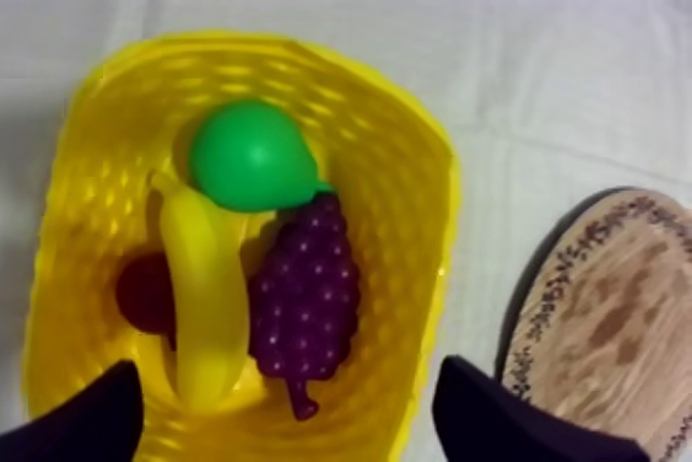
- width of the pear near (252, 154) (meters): 0.069
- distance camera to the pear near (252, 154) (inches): 10.2
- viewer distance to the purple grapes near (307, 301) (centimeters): 27.1
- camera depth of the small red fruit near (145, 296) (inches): 10.8
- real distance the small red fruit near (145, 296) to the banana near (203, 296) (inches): 1.9
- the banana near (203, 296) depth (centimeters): 24.6
